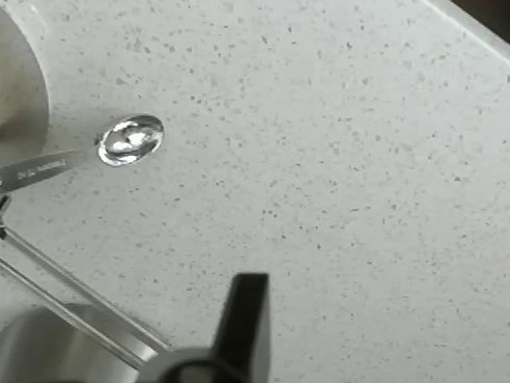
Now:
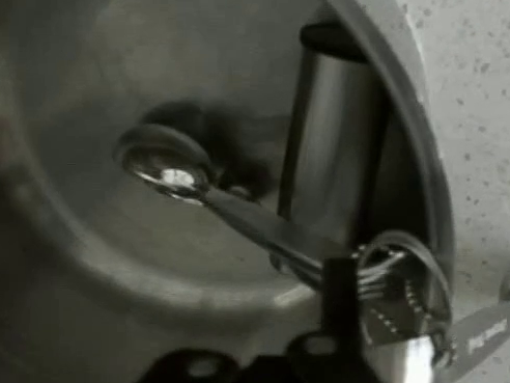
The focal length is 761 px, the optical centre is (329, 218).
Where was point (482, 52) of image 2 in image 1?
[62, 9]
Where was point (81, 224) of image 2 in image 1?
out of view
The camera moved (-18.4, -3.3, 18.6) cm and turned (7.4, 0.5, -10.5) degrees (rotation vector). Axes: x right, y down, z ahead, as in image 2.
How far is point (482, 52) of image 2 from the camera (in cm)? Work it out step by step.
Match in image 1: (62, 9)
Lens distortion: small
Without the rotation = (62, 9) rotated by (-7.4, -0.5, 10.5) degrees = (95, 67)
Shift in x = 95 - 482 = -387 px
Pixels from centre = 95 - 329 = -234 px
Depth = (focal length * move right - pixels from centre * move ahead) / shift = (761 * (-18.4) - (-234) * 18.6) / (-387) = (-14002.4 - (-4352.4)) / (-387) = -9650 / (-387) = 24.9 cm
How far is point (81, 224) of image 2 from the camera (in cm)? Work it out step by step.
Match in image 1: out of view, so can't triangulate
Depth by eye ≈ 28.0 cm
